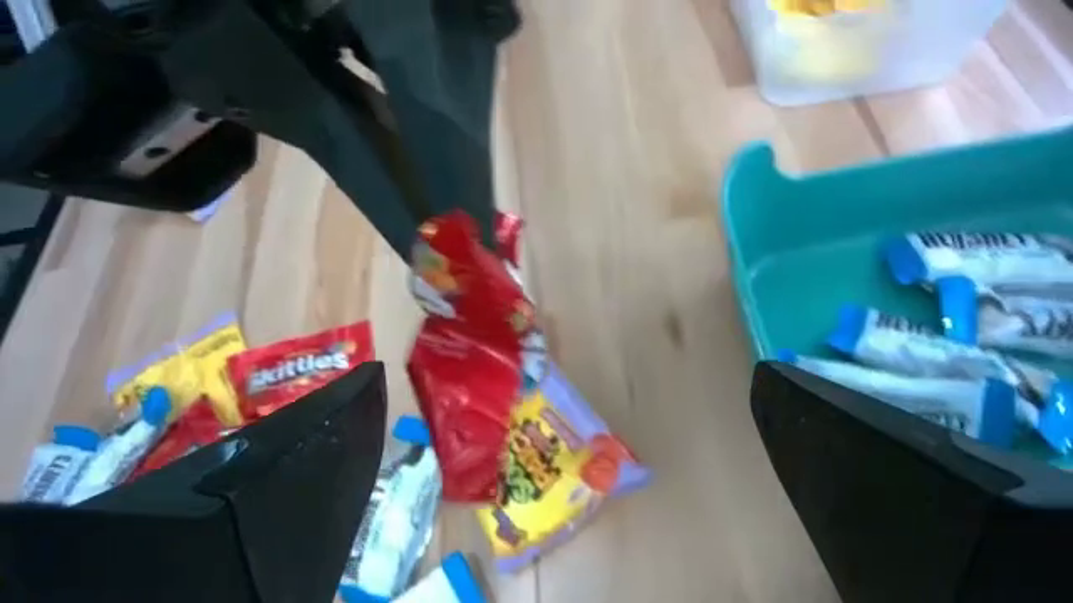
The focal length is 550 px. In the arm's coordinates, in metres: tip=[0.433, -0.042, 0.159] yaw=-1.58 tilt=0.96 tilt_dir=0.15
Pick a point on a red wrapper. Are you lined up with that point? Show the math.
Red wrapper: pixel (277, 371)
Going straight down, the gripper lands at: (637, 536)
Offset right in the picture ≈ -0.187 m
Offset up in the picture ≈ 0.087 m
Picture right, in the arm's axes = (cos(yaw), sin(yaw)) = (cos(-1.58), sin(-1.58)) = (-0.009, -1.000)
Picture up, in the arm's axes = (-sin(yaw), cos(yaw)) = (1.000, -0.009)
Move = offset right × picture right + offset up × picture up = -0.187 × (-0.009, -1.000) + 0.087 × (1.000, -0.009) = (0.089, 0.186) m
Goal = tip + move = (0.433, -0.042) + (0.089, 0.186) = (0.522, 0.144) m
Length of the move = √(0.089² + 0.186²) = 0.206 m
Lined up (within 0.02 m)? 0.206 ≥ 0.02, so no
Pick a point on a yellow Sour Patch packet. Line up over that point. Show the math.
Yellow Sour Patch packet: pixel (185, 367)
Going straight down, the gripper lands at: (637, 536)
Offset right in the picture ≈ -0.252 m
Offset up in the picture ≈ 0.096 m
Picture right, in the arm's axes = (cos(yaw), sin(yaw)) = (cos(-1.58), sin(-1.58)) = (-0.009, -1.000)
Picture up, in the arm's axes = (-sin(yaw), cos(yaw)) = (1.000, -0.009)
Move = offset right × picture right + offset up × picture up = -0.252 × (-0.009, -1.000) + 0.096 × (1.000, -0.009) = (0.098, 0.251) m
Goal = tip + move = (0.433, -0.042) + (0.098, 0.251) = (0.531, 0.209) m
Length of the move = √(0.098² + 0.251²) = 0.269 m
Already lined up (within 0.02 m)? 0.269 ≥ 0.02, so no
